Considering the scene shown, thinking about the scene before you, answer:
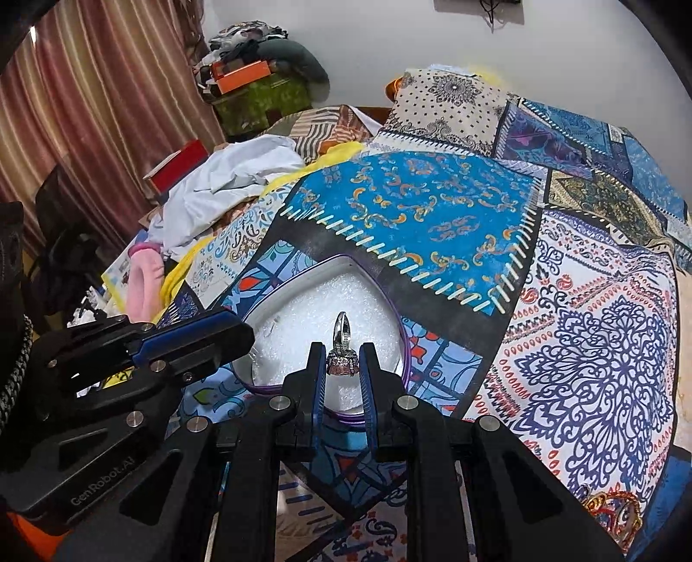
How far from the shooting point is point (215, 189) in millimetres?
583

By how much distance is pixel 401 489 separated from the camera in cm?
8.9

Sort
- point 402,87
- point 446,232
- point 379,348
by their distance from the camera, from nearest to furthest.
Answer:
point 379,348, point 446,232, point 402,87

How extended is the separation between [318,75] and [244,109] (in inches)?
18.79

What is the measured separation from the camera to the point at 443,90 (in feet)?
1.27

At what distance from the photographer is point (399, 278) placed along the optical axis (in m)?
0.19

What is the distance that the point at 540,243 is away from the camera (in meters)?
0.17

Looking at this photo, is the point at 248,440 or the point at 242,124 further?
the point at 242,124

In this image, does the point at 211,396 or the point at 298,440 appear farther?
the point at 211,396

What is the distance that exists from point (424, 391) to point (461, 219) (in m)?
0.14

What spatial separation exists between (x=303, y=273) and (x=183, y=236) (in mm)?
529

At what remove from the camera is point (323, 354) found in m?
0.11

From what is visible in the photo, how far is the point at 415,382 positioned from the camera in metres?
0.14

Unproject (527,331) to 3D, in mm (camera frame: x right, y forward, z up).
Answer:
(125, 142, -30)

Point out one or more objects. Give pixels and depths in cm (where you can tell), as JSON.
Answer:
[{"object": "ring", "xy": [342, 352]}, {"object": "heart-shaped box", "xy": [299, 298], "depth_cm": 17.2}, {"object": "patchwork bedspread", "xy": [584, 346]}, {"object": "striped curtain", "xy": [86, 95]}]

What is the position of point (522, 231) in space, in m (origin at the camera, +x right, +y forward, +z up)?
(0.151, 0.178, 0.045)

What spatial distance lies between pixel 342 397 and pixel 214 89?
64.95 inches

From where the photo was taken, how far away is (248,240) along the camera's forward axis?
0.26 meters
